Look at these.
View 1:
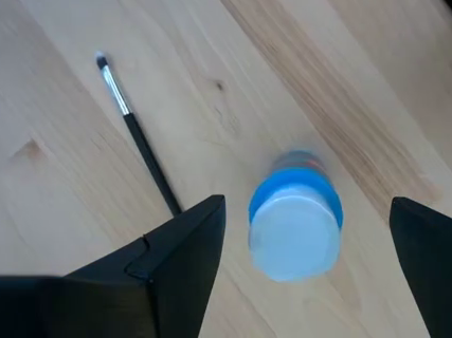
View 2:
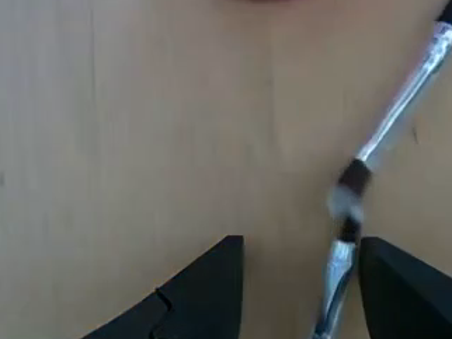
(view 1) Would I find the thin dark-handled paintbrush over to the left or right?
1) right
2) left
2) left
